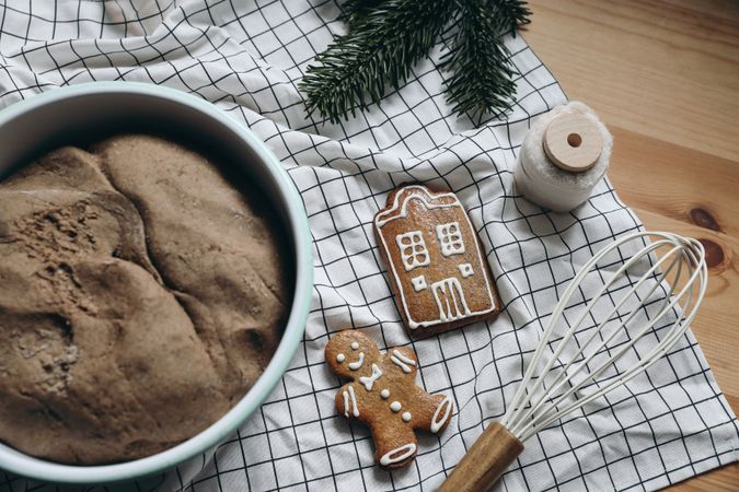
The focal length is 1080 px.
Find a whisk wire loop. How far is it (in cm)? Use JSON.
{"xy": [549, 400], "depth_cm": 62.2}
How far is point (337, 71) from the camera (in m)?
0.64
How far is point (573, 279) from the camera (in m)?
0.63
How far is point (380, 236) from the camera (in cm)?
62.5
